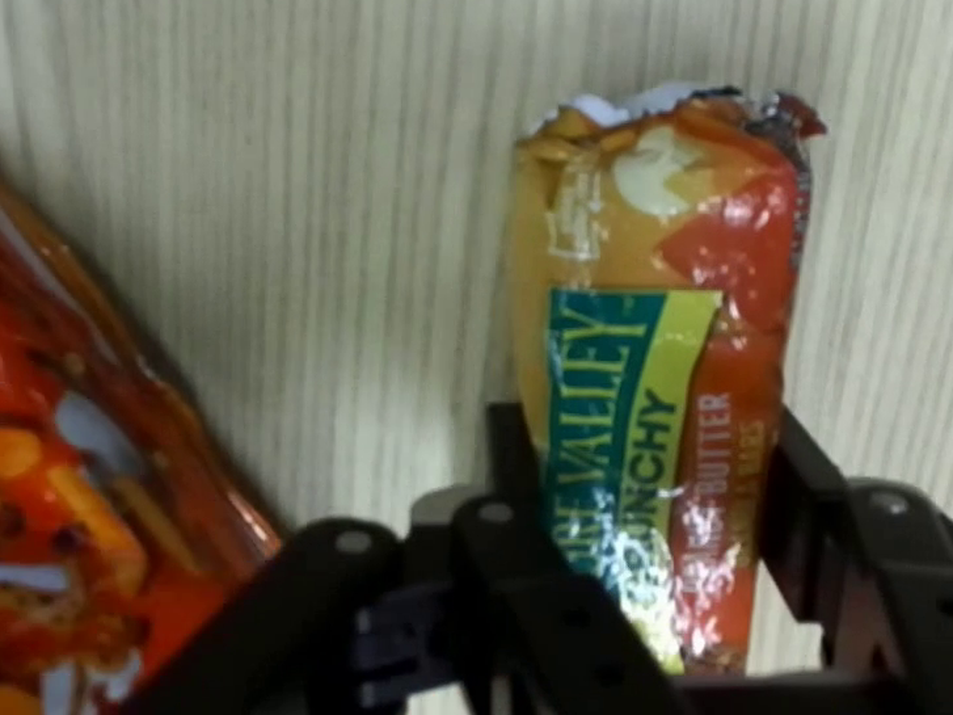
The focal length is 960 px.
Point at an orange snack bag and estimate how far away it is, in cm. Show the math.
Pixel: (660, 209)
Endpoints: (515, 352), (780, 390)
Span in the image = sqrt((780 - 515)^2 + (390 - 352)^2) = 268 px
Actual span ≈ 4.0 cm
Distance = focal length * actual span / span in the image = 960 * 4.0 / 268 = 14.3 cm
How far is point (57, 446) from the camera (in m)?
0.13
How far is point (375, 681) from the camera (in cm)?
12.0
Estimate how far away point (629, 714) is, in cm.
8.4
